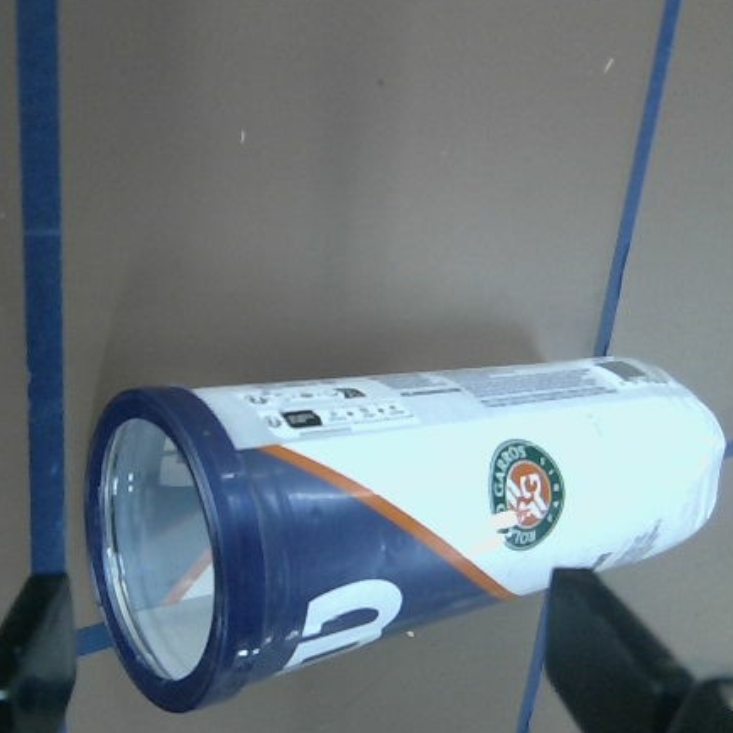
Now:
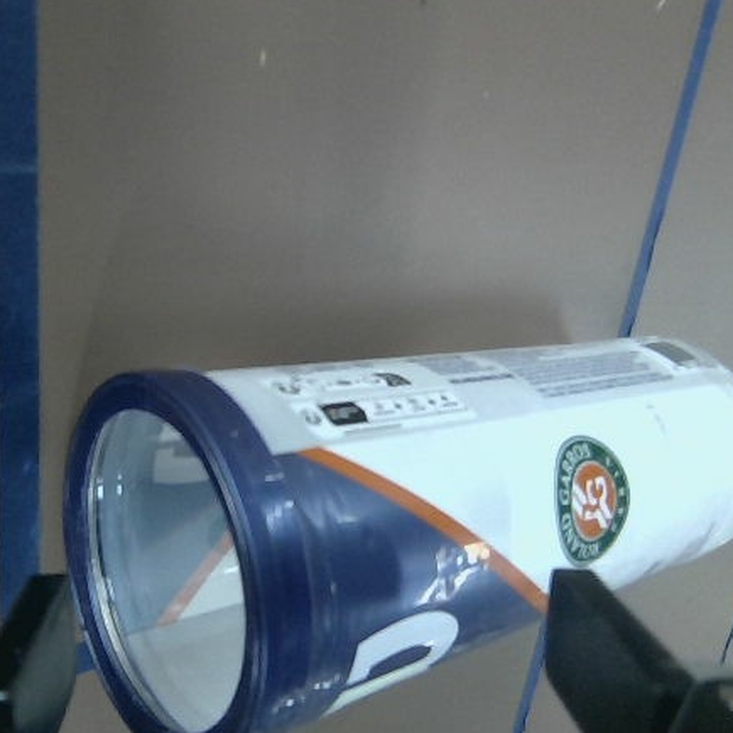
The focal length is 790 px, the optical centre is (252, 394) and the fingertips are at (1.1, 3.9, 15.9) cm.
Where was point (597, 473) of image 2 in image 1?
[531, 471]
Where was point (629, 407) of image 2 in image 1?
[567, 416]
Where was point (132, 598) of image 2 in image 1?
[138, 580]
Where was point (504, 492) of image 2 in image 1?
[442, 484]
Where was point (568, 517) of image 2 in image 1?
[502, 507]
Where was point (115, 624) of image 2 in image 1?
[124, 601]
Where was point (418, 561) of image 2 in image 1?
[361, 538]
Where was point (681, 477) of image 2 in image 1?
[619, 477]
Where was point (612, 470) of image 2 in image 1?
[546, 468]
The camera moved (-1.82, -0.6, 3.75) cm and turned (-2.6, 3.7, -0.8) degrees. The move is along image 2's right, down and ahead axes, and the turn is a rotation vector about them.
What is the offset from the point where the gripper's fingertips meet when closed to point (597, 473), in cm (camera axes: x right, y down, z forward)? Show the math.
In image 1: (531, 471)
Lens distortion: small
Without the rotation = (531, 471) rotated by (2.6, -3.7, 0.8) degrees = (473, 437)
Shift in x = 473 − 597 = -124 px
Pixels from centre = 473 − 252 = 221 px
Depth = (focal length × move right − pixels from centre × move ahead) ÷ shift = (790 × (-1.82) − 221 × 3.75) ÷ (-124) = (-1437.8 − 828.75) ÷ (-124) = -2266.55 ÷ (-124) = 18.3 cm
Right of the camera = (x − centre x) × depth ÷ focal length = (597 − 252) × 18.3 ÷ 790 = 8.0 cm
Down from the camera = (y − centre y) × depth ÷ focal length = (473 − 394) × 18.3 ÷ 790 = 1.8 cm
From the fingertips = (right, down, depth) − fingertips = (8.0, 1.8, 18.3) − (1.1, 3.9, 15.9) = (6.9, -2.1, 2.4) cm
If I closed now, would that point be between the fingertips? no
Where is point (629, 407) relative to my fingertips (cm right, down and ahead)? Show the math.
In image 1: (567, 416)
Lens distortion: small
Without the rotation = (567, 416) rotated by (2.6, -3.7, 0.8) degrees = (509, 384)
Shift in x = 509 − 629 = -120 px
Pixels from centre = 509 − 252 = 257 px
Depth = (focal length × move right − pixels from centre × move ahead) ÷ shift = (790 × (-1.82) − 257 × 3.75) ÷ (-120) = (-1437.8 − 963.75) ÷ (-120) = -2401.55 ÷ (-120) = 20.0 cm
Right of the camera = (x − centre x) × depth ÷ focal length = (629 − 252) × 20.0 ÷ 790 = 9.5 cm
Down from the camera = (y − centre y) × depth ÷ focal length = (407 − 394) × 20.0 ÷ 790 = 0.3 cm
From the fingertips = (right, down, depth) − fingertips = (9.5, 0.3, 20.0) − (1.1, 3.9, 15.9) = (8.4, -3.6, 4.1) cm
If I closed now, would that point be between the fingertips? no
